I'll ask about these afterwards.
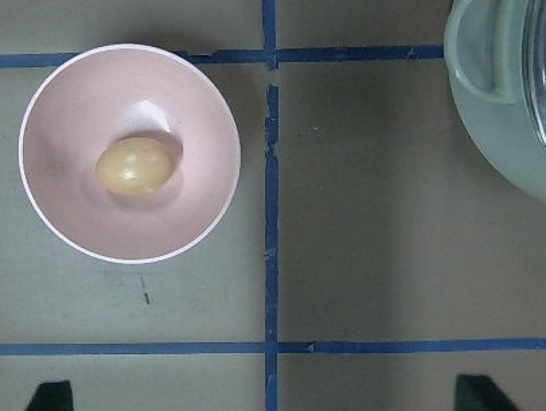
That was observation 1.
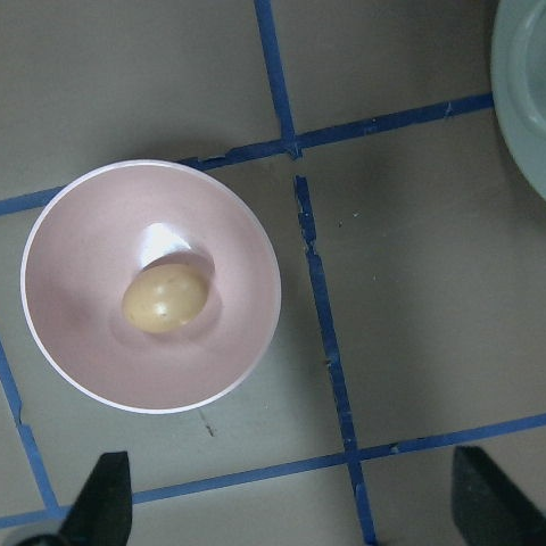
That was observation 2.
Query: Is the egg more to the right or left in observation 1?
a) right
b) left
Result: b
